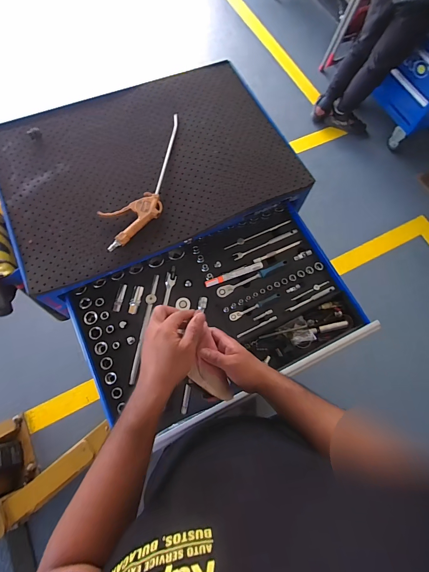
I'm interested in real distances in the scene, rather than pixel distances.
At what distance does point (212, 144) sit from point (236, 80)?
0.25 metres

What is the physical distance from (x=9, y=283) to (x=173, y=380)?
0.48m

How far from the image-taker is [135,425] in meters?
0.40

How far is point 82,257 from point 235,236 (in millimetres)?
358

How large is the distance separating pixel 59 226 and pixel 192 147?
1.180ft

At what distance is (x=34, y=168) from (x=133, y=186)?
23.6 cm

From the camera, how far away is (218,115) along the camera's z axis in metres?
0.76

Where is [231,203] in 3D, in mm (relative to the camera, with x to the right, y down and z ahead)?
(38, -184, 655)

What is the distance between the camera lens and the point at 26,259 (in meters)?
0.61

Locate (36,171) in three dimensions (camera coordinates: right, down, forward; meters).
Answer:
(-0.413, -0.265, 0.686)

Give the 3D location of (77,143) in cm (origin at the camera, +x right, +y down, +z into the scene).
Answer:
(-33.5, -35.1, 72.5)

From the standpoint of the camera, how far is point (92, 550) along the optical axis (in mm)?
339

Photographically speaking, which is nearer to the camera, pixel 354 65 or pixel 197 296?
pixel 197 296

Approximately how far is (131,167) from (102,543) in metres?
0.69

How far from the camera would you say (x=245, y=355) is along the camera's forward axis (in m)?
0.50

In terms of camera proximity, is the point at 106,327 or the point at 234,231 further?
the point at 234,231

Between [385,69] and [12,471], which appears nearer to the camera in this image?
[12,471]

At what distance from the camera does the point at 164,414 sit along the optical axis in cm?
59.1

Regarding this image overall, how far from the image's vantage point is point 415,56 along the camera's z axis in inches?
64.86

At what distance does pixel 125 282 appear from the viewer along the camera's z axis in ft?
2.27

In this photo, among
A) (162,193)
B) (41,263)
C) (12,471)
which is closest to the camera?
(41,263)

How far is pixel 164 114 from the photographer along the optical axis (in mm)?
753

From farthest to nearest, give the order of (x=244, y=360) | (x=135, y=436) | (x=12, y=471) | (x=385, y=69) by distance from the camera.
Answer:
(x=385, y=69), (x=12, y=471), (x=244, y=360), (x=135, y=436)
